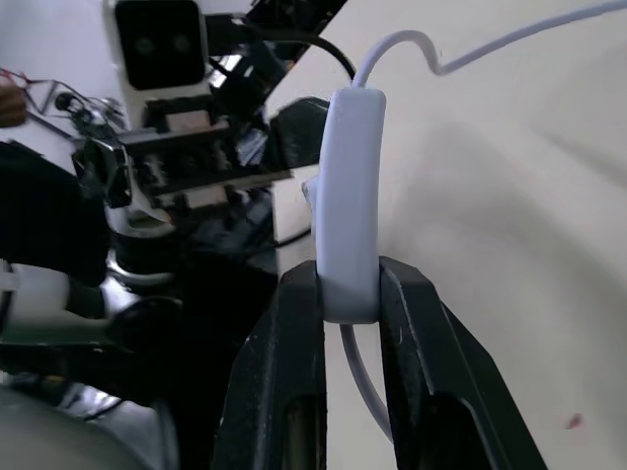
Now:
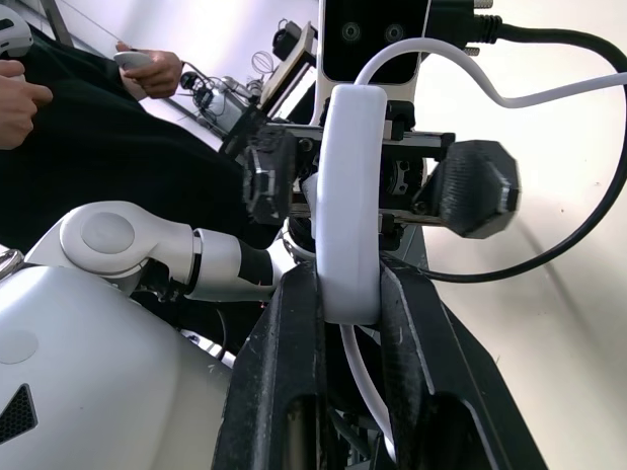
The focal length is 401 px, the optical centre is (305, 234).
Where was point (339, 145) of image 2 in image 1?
moved
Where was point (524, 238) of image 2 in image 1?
hidden
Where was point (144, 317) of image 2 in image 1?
out of view
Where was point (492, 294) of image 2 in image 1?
hidden
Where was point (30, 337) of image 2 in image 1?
out of view
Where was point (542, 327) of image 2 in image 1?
hidden
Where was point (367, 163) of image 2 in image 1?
moved
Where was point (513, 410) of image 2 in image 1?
on the gripper
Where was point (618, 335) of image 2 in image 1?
hidden
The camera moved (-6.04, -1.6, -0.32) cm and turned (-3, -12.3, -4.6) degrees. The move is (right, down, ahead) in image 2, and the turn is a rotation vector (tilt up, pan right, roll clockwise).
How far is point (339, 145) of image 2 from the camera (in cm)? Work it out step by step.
Same point in image 1: it moved, so can't triangulate
Depth by eye ≈ 8.5 cm
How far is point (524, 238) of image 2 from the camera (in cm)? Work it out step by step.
Same point in image 1: hidden, so can't triangulate
Depth by eye ≈ 29.8 cm
